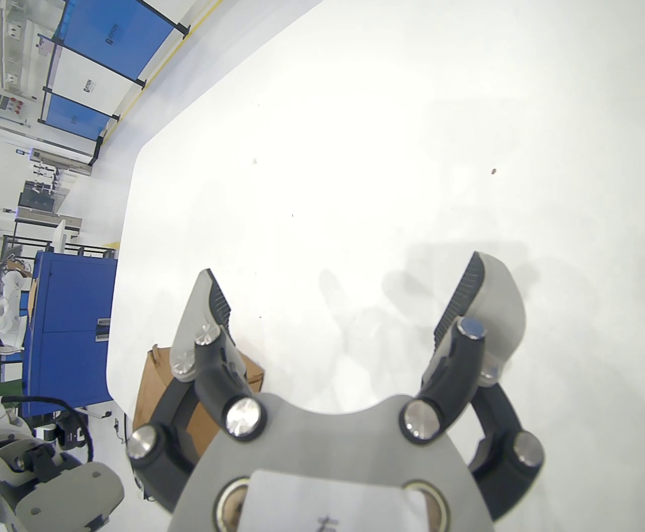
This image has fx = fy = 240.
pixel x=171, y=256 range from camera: 40 centimetres.
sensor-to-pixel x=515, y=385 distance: 13 centimetres.
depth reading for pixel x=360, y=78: 22 centimetres.
